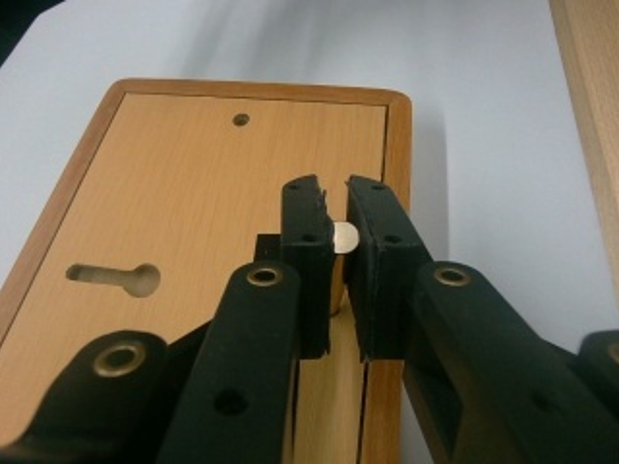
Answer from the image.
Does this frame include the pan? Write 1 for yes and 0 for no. 0
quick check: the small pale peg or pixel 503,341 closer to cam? pixel 503,341
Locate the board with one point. 188,215
